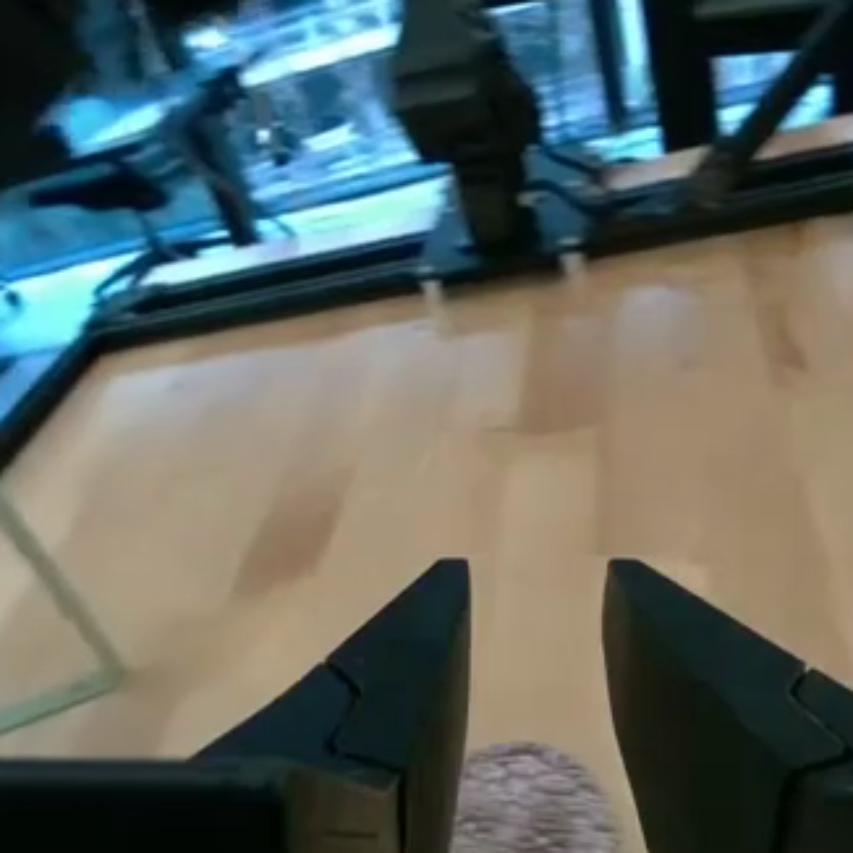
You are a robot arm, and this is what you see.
What distance is the mauve holder @ column 532, row 812 from the robot's fingertips? Measure in centimeters. Just the number.
18.2

